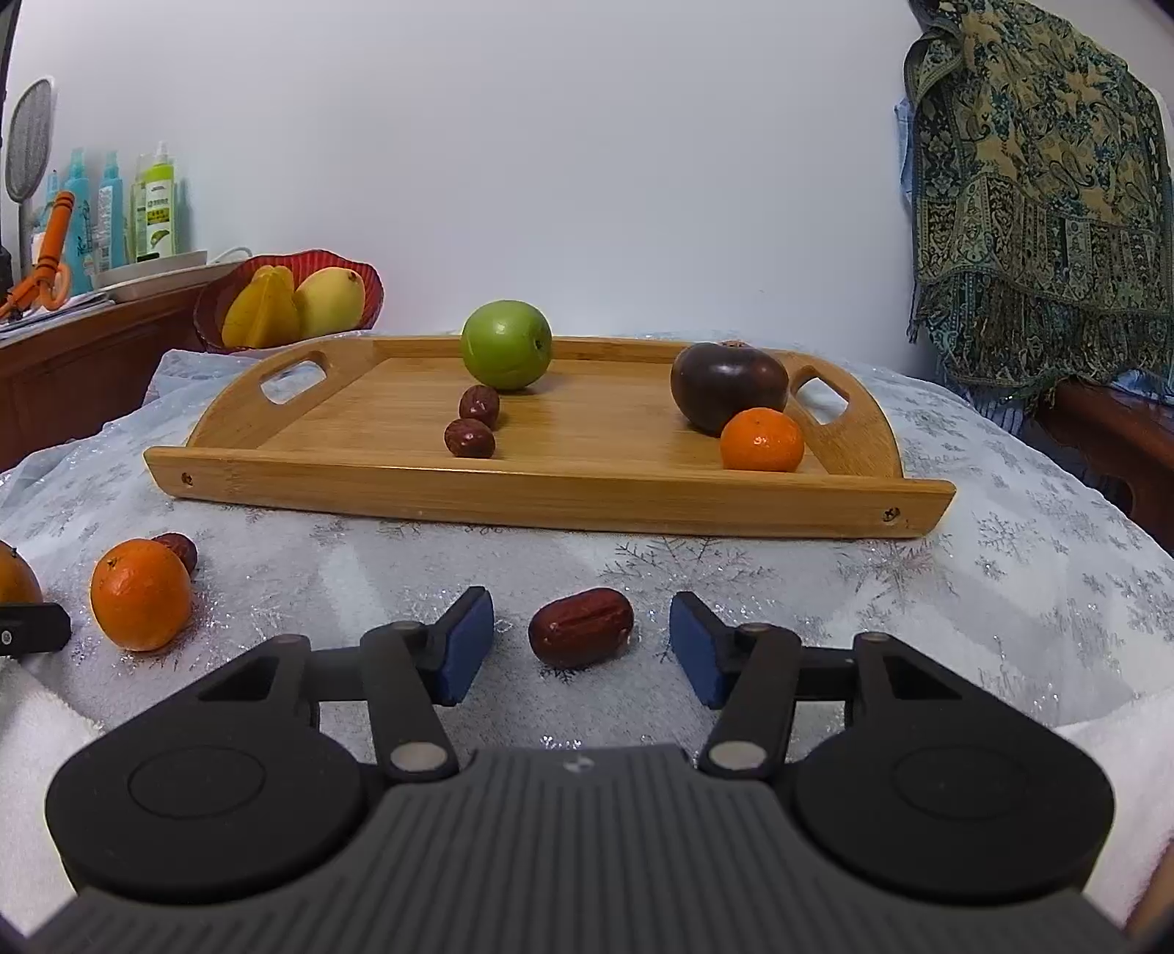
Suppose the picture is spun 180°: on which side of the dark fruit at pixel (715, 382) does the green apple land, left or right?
right

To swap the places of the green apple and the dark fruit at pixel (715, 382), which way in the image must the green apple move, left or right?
right

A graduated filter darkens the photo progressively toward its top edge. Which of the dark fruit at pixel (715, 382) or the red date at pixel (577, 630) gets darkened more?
the dark fruit

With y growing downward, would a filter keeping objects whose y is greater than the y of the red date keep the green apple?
no

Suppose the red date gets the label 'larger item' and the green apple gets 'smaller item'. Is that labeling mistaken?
yes

